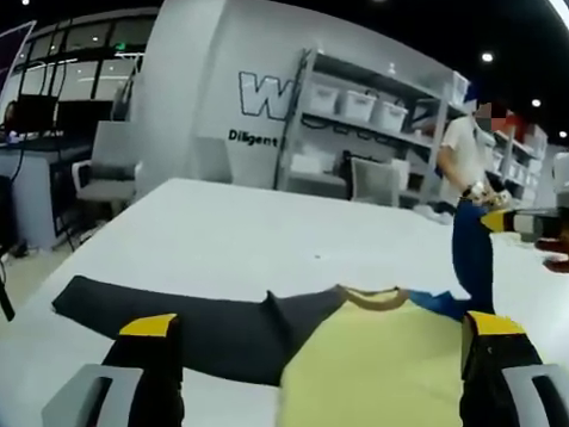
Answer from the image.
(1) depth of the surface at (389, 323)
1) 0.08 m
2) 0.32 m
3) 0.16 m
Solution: 2) 0.32 m
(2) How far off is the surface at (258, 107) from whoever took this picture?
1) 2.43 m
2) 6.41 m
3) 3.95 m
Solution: 1) 2.43 m
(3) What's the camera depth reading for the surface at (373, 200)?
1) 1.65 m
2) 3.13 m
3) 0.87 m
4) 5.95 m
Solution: 1) 1.65 m
